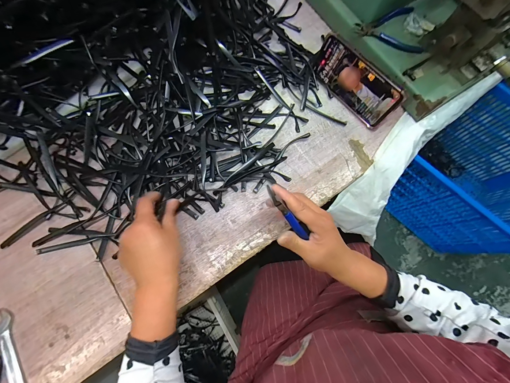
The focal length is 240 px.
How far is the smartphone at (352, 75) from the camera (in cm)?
40.9
